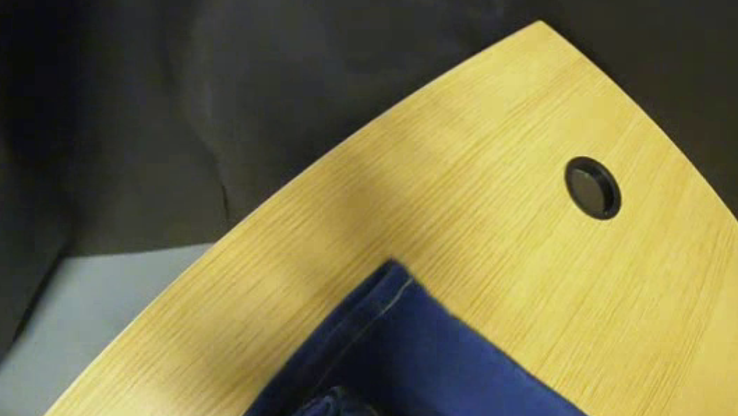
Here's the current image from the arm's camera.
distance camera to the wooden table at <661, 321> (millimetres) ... 277
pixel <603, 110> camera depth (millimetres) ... 355
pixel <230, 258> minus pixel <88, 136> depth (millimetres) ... -366
